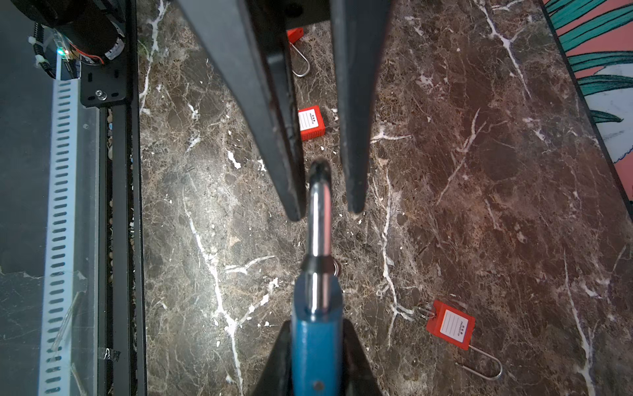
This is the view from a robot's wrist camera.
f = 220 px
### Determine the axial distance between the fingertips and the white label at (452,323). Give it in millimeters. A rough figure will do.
123 millimeters

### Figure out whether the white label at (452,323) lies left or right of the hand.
Right

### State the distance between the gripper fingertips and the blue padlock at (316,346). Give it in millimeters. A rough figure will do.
39 millimeters

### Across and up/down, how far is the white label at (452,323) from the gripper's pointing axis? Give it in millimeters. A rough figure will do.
Right by 177 millimeters; down by 164 millimeters

